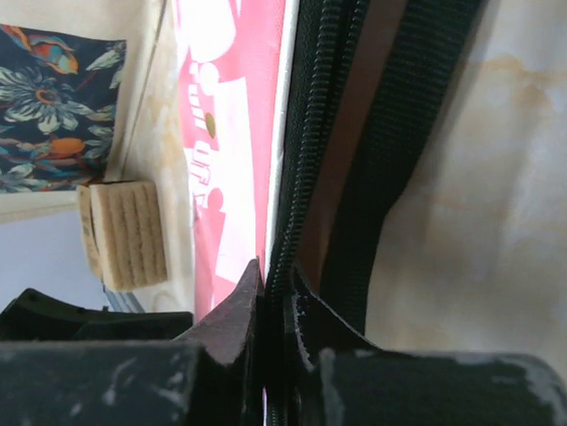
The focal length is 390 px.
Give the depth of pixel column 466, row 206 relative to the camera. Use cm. 11.1
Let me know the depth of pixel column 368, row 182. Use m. 0.123
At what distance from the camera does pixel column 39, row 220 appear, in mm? 636
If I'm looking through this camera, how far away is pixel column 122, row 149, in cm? 42.7
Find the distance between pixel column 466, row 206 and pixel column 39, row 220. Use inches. 27.2
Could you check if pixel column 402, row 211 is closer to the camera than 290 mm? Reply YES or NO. YES
